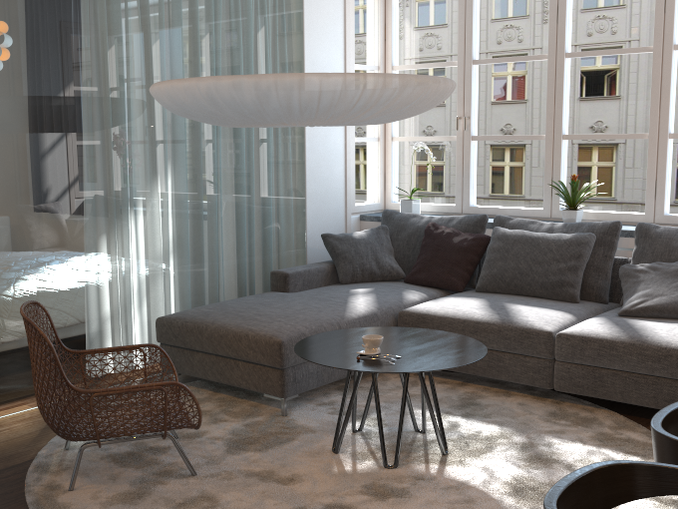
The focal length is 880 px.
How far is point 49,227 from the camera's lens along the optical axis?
456cm

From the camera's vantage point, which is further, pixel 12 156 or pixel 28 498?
pixel 12 156

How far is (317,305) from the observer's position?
5.03 metres

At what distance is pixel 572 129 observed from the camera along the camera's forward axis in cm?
6271

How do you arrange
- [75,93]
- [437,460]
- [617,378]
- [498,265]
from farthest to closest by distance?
[498,265], [75,93], [617,378], [437,460]

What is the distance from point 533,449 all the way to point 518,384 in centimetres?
105

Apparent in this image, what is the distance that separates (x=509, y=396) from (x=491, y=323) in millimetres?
402

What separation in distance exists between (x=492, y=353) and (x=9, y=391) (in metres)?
2.53

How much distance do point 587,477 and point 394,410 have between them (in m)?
2.61

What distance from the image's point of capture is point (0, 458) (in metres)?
3.83

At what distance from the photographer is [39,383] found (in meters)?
3.73

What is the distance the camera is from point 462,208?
6.52 metres

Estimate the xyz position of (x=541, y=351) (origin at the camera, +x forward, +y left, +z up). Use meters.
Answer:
(4.56, -1.04, -0.50)

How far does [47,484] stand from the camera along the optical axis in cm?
352

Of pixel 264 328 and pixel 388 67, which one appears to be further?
pixel 388 67

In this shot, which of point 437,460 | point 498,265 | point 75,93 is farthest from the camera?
point 498,265

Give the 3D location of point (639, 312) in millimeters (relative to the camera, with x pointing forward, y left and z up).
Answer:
(4654, -1560, -305)

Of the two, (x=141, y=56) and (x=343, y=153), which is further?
(x=343, y=153)

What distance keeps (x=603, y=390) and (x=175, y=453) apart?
6.87 feet

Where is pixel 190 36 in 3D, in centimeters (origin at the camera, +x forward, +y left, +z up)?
(524, 88, 129)

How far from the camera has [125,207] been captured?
195 inches

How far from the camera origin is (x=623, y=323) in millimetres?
4544

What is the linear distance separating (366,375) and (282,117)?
75.3 inches
